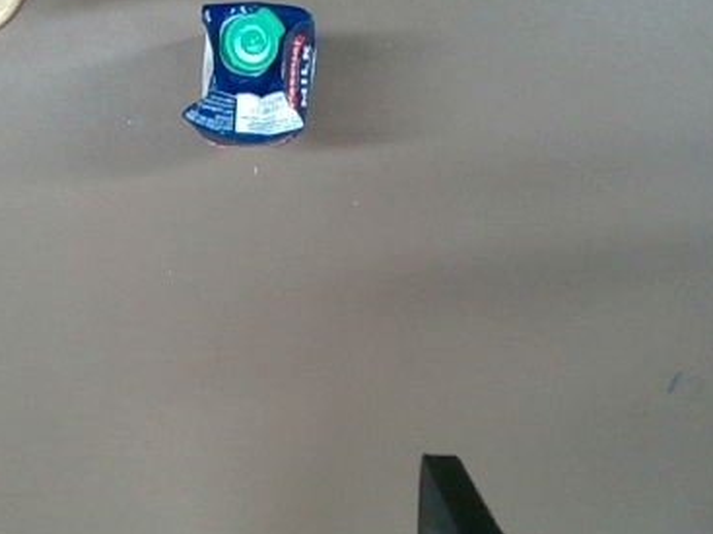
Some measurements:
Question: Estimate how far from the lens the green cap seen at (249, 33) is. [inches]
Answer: ~16 inches

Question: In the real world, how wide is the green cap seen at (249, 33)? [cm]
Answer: ~3 centimetres

